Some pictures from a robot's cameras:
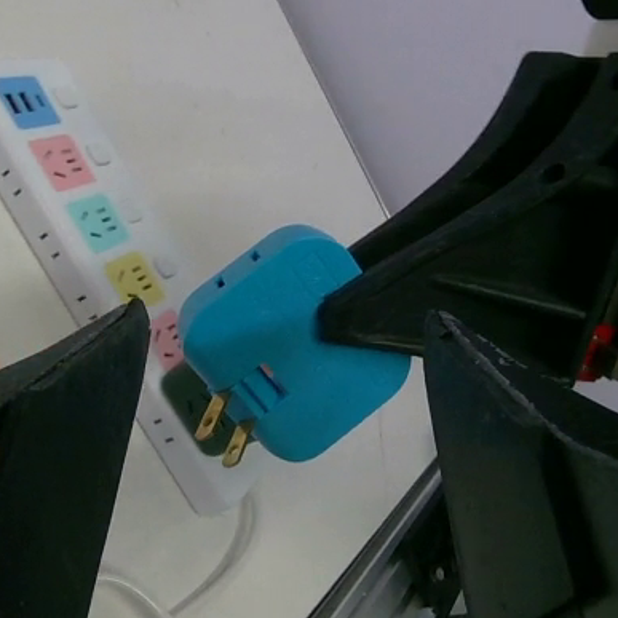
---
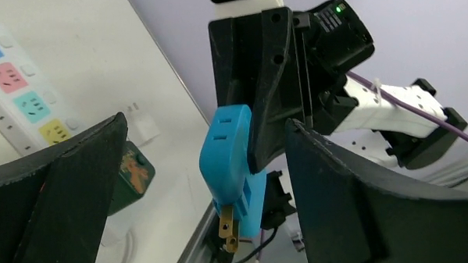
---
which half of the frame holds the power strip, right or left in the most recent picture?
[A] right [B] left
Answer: B
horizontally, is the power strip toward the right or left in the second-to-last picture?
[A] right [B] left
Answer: B
